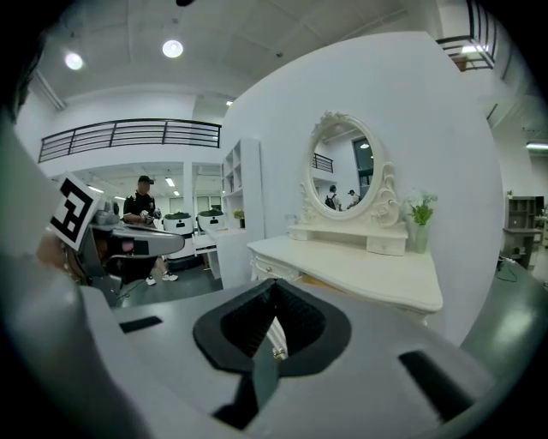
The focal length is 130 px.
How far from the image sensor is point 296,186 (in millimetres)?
1070

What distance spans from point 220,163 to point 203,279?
114.75 inches

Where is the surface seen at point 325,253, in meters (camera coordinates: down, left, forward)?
(0.187, -0.246, 0.584)

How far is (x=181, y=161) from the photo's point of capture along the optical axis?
268.7cm

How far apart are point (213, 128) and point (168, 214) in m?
2.894

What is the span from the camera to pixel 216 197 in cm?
468.7

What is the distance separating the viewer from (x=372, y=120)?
0.516 meters

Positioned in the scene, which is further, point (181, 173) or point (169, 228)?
point (181, 173)

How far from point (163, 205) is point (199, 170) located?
2049mm

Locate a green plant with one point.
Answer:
[419,225]

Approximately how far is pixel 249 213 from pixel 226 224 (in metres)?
0.848

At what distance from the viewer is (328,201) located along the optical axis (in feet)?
2.750

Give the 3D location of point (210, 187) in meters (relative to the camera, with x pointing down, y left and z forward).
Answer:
(-0.980, 2.324, 4.272)

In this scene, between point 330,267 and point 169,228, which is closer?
point 330,267

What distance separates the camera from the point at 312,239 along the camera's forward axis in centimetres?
86.6

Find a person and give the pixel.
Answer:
[139, 207]

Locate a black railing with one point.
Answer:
[129, 133]

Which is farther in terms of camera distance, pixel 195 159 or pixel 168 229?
pixel 195 159

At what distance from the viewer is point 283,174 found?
1.193 m

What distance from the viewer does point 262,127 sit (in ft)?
4.709
